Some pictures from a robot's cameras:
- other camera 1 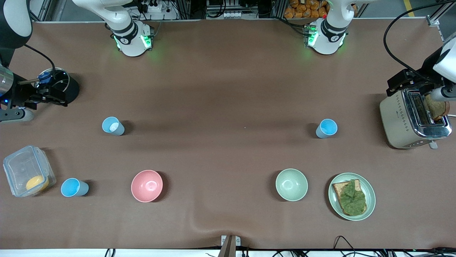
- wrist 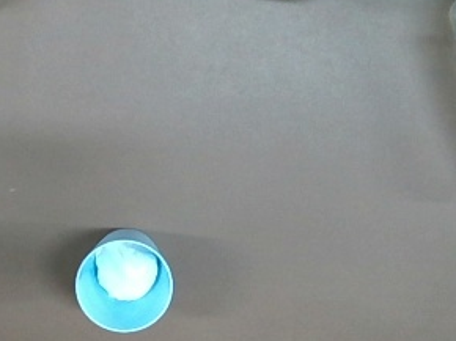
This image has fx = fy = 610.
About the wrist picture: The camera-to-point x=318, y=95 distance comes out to 54 cm.
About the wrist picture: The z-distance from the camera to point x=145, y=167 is 53 cm.
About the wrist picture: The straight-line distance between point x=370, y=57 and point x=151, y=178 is 21 cm.
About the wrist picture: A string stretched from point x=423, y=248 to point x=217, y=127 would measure 22 cm.
